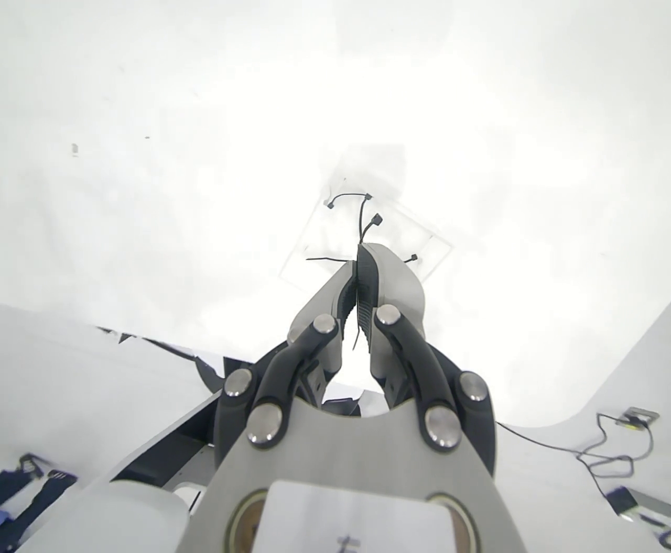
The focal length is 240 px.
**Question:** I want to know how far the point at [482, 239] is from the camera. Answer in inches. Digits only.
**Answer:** 7.6

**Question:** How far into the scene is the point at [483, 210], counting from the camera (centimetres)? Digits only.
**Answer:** 18.4

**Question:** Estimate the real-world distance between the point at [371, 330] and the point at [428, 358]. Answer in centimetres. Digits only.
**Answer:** 2.4

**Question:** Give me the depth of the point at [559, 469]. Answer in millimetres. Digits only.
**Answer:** 1198

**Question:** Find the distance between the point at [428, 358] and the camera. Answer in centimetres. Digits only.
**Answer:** 7.3

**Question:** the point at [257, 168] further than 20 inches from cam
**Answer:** no

